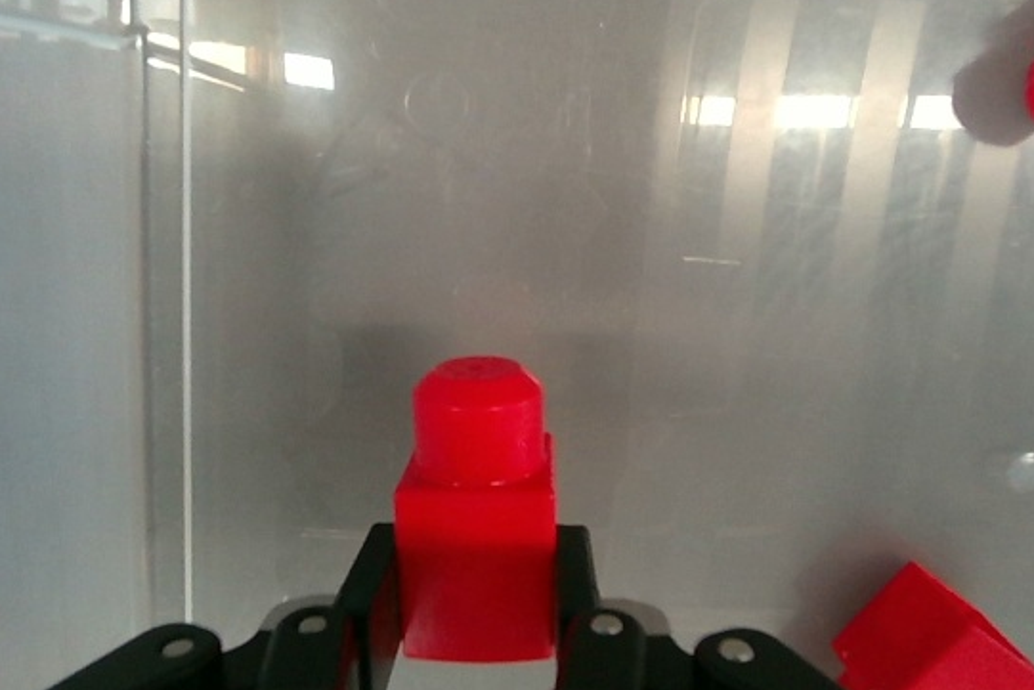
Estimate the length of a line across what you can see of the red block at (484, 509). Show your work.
Physical size ~ 3.1 cm
Opposite edges: (394, 509), (555, 509)
Apparent size = 555 - 394 = 161 px
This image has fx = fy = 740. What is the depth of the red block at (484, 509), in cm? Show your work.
Distance from the camera = focal length * physical size / apparent size = 740 * 3.1 / 161 = 14.2 cm
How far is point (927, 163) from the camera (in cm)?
20.0
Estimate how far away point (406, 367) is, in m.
0.210
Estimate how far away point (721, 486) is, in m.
0.220
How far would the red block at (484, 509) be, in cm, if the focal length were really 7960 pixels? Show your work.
Distance from the camera = focal length * physical size / apparent size = 7960 * 3.1 / 161 = 153.3 cm
